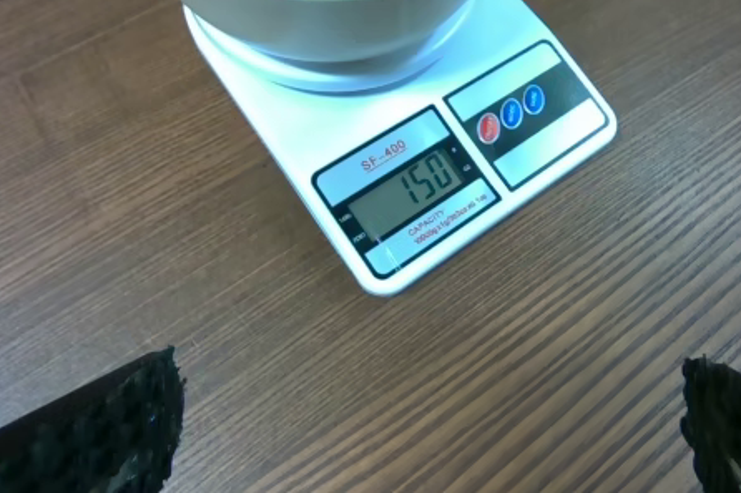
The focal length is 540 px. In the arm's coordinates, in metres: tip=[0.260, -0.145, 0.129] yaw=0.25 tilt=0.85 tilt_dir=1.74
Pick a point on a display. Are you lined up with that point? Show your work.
Display: pixel (416, 193)
Spot straight below the gripper: (410, 404)
Gap right in the image ≈ -0.001 m
Gap up in the image ≈ 0.087 m
Image right, in the arm's axes = (cos(yaw), sin(yaw)) = (cos(0.25), sin(0.25)) = (0.969, 0.247)
Image up, in the arm's axes = (-sin(yaw), cos(yaw)) = (-0.247, 0.969)
Move = gap right · image right + gap up · image up = -0.001 · (0.969, 0.247) + 0.087 · (-0.247, 0.969) = (-0.022, 0.084) m
Goal = tip + move = (0.260, -0.145) + (-0.022, 0.084) = (0.238, -0.061) m
Length of the move = √((-0.022)² + 0.084²) = 0.087 m
Lined up (within 0.02 m)? 0.087 ≥ 0.02, so no
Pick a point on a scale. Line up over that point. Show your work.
Scale: pixel (485, 35)
Spot straight below the gripper: (410, 404)
Gap right in the image ≈ 0.033 m
Gap up in the image ≈ 0.172 m
Image right, in the arm's axes = (cos(yaw), sin(yaw)) = (cos(0.25), sin(0.25)) = (0.969, 0.247)
Image up, in the arm's axes = (-sin(yaw), cos(yaw)) = (-0.247, 0.969)
Move = gap right · image right + gap up · image up = 0.033 · (0.969, 0.247) + 0.172 · (-0.247, 0.969) = (-0.011, 0.175) m
Goal = tip + move = (0.260, -0.145) + (-0.011, 0.175) = (0.249, 0.030) m
Length of the move = √((-0.011)² + 0.175²) = 0.175 m
Lined up already (within 0.02 m)? 0.175 ≥ 0.02, so no
